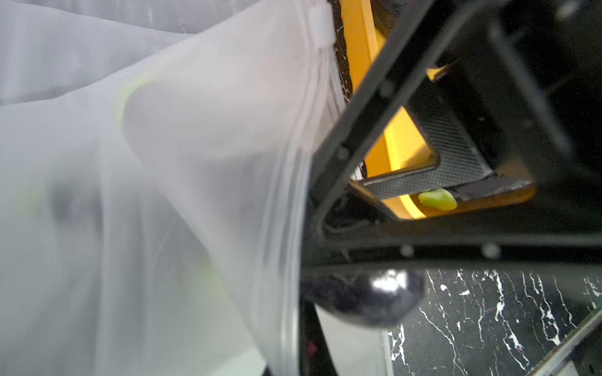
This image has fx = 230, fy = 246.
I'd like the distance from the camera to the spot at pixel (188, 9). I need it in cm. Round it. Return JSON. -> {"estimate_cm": 21}
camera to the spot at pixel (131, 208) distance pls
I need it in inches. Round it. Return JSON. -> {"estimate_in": 6}
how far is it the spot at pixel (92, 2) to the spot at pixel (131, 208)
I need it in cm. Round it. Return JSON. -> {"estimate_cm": 18}
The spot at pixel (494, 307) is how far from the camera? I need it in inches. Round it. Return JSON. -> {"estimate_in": 11}
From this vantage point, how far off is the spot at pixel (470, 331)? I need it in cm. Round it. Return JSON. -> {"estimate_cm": 26}
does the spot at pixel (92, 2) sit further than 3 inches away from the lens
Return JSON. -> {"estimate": true}
